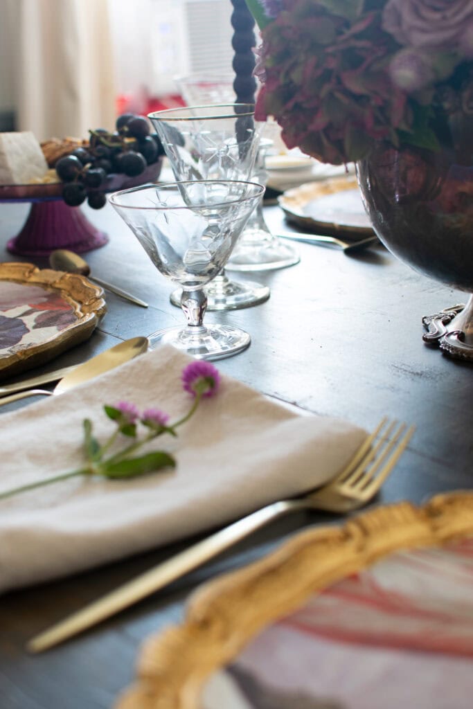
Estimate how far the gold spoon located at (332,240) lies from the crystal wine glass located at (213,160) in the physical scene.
about 5.9 inches
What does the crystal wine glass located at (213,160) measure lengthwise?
about 6.5 inches
